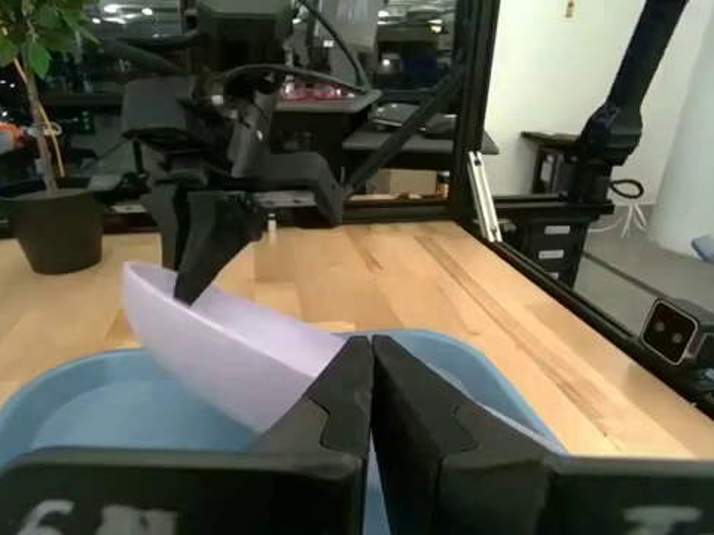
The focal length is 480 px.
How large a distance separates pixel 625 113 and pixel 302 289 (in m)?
0.625

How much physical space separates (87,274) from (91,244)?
4.0 cm

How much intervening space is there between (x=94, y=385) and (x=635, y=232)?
13.126 feet

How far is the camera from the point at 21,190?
0.615 meters

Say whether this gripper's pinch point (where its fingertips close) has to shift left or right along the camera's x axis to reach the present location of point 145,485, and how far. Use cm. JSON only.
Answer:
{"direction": "left", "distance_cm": 1.8}

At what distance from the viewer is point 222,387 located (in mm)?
211

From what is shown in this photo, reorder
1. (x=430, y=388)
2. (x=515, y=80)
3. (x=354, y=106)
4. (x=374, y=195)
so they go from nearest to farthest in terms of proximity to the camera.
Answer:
(x=430, y=388) < (x=374, y=195) < (x=354, y=106) < (x=515, y=80)

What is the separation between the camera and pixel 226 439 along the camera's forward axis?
316mm

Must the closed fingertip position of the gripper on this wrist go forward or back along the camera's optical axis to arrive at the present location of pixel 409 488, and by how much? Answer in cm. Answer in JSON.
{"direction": "back", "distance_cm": 3.5}

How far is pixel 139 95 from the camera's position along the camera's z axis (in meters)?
0.299

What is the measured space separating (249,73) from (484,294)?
367 millimetres

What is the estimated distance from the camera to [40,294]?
52.2 cm

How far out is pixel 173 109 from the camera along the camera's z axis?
0.294m

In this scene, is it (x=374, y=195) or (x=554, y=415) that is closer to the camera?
(x=554, y=415)

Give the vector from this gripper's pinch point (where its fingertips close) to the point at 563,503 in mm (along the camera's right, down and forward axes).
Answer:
(13, -2, -73)

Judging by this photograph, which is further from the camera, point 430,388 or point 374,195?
point 374,195

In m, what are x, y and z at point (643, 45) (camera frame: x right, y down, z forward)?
(0.446, -0.348, 0.784)

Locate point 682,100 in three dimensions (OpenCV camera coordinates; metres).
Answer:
(2.003, -1.035, 3.115)

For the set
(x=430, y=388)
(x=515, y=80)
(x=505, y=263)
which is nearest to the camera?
(x=430, y=388)

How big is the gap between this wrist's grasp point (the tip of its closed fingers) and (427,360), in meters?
0.315

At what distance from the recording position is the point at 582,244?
0.900 m

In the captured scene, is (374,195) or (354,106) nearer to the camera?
(374,195)

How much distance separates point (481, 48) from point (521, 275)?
371 millimetres

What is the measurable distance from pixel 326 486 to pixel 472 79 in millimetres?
822

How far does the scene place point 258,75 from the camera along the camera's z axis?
0.331m

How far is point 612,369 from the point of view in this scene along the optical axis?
1.426 ft

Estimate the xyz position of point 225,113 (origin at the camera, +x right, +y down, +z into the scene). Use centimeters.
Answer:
(-8.5, -9.9, 30.6)
